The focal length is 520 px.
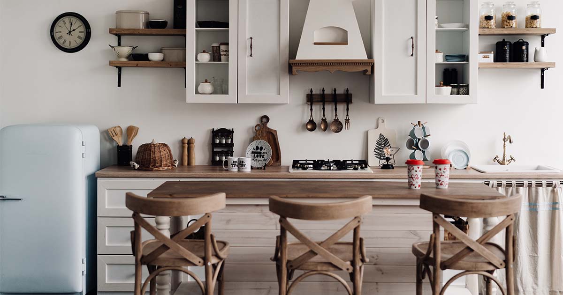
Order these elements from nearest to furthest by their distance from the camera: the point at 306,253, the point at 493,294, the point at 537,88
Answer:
the point at 306,253 → the point at 493,294 → the point at 537,88

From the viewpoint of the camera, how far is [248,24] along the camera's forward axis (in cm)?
393

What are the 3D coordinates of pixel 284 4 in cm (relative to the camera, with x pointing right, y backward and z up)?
(2, -391, 107)

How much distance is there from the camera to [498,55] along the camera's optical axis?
416cm

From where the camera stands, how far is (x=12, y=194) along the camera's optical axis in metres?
3.64

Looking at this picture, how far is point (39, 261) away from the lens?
3697mm

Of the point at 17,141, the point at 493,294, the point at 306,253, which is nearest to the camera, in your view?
the point at 306,253

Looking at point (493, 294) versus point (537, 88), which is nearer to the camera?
point (493, 294)

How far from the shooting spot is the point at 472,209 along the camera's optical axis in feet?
7.13

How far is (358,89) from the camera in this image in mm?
4285

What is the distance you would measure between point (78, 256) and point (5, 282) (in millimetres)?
552

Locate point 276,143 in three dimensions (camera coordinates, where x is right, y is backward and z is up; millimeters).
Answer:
(-44, -4281, 29)

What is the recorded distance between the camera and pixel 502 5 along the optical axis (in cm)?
421

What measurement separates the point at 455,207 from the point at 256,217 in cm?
103

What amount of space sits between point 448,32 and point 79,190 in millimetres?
3053

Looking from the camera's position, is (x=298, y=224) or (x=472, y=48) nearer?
(x=298, y=224)

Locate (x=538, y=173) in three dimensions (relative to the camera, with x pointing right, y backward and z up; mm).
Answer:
(1830, -3699, -182)

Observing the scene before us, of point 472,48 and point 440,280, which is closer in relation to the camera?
point 440,280

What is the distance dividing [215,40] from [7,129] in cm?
163

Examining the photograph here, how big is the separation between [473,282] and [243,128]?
2161mm

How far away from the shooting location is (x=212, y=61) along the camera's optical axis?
4055 mm

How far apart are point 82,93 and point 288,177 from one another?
6.24 ft

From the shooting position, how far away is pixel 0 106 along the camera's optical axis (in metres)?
4.29
